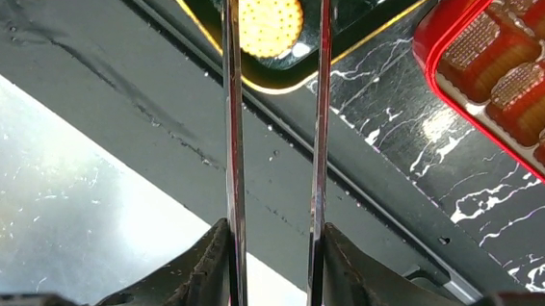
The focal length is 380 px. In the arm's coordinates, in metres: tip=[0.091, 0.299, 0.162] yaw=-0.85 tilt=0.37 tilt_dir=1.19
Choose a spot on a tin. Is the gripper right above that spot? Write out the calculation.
Tin: pixel (429, 41)
Where the gripper would land: (315, 95)
Offset right in the image ≈ 0.067 m
Offset up in the image ≈ 0.052 m
Image right, in the arm's axes = (cos(yaw), sin(yaw)) = (cos(-0.85), sin(-0.85)) = (0.660, -0.751)
Image up, in the arm's axes = (-sin(yaw), cos(yaw)) = (0.751, 0.660)
Move = offset right × image right + offset up × image up = 0.067 × (0.660, -0.751) + 0.052 × (0.751, 0.660) = (0.083, -0.016) m
New position = tip + move = (0.091, 0.299) + (0.083, -0.016) = (0.174, 0.283) m
Length of the move = √(0.083² + (-0.016)²) = 0.085 m
Lined up (within 0.02 m)? 0.085 ≥ 0.02, so no
